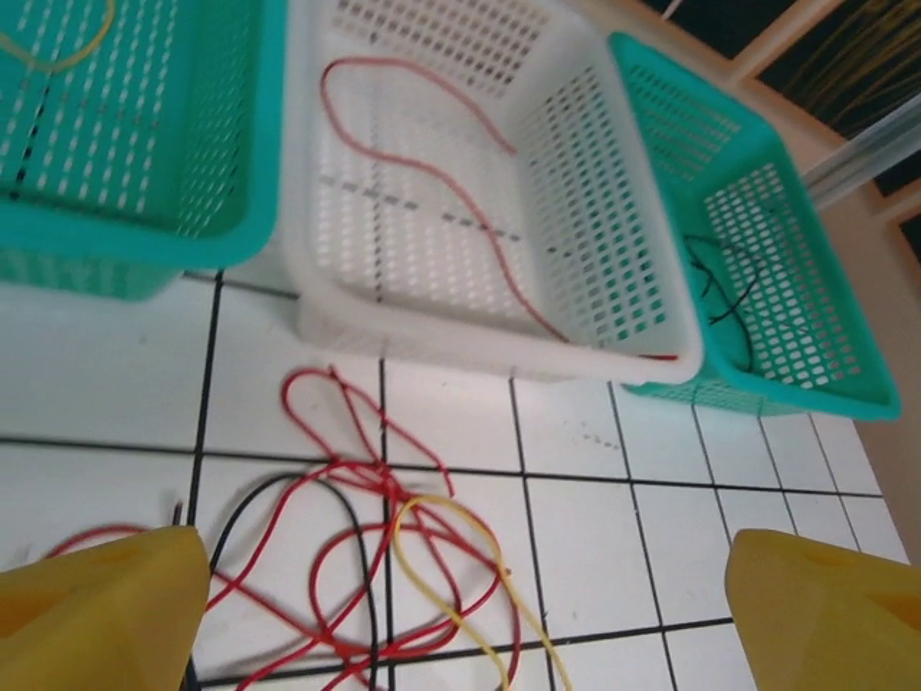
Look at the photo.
If the robot shifts sideways to the camera's left, does it go toward or away from the teal basket at (x=138, y=151)?
Answer: toward
Which way should the camera pan to push the teal basket at (x=138, y=151) further from the centre of the view, left or right?
Answer: right
